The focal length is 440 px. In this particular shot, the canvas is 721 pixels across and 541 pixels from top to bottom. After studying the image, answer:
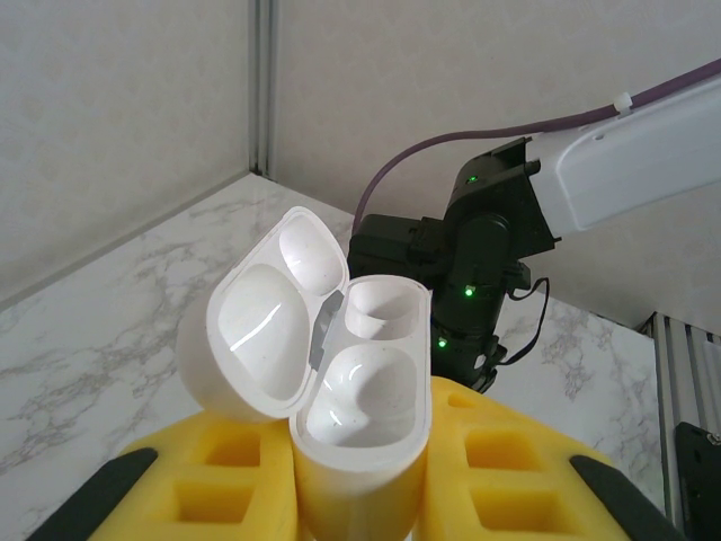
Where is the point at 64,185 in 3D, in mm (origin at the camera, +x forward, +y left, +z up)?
(524, 354, 101)

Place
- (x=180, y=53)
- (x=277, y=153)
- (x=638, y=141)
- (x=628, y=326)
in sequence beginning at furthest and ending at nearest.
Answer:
(x=277, y=153), (x=628, y=326), (x=180, y=53), (x=638, y=141)

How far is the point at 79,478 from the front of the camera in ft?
1.197

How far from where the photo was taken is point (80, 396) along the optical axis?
0.421 meters

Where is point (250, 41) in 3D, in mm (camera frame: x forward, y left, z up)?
(708, 175, 371)

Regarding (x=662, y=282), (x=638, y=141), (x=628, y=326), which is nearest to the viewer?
(x=638, y=141)

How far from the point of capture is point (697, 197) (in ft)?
1.864

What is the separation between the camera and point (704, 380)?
56.8 centimetres

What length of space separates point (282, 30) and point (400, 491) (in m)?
0.784

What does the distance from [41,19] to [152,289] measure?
0.300 metres

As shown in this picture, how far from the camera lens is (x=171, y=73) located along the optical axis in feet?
1.963

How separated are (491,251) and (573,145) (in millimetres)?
79

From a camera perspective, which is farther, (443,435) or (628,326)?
(628,326)

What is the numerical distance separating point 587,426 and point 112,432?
1.606 feet

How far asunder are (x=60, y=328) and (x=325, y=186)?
495 mm

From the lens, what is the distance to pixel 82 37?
18.59 inches

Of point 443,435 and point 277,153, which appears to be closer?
point 443,435

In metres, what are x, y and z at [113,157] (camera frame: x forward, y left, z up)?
(0.569, 0.321, 0.147)

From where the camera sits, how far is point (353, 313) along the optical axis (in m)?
0.094

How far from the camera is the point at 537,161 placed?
26.7 centimetres

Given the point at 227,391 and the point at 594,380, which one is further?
the point at 594,380

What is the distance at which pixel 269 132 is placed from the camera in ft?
2.668
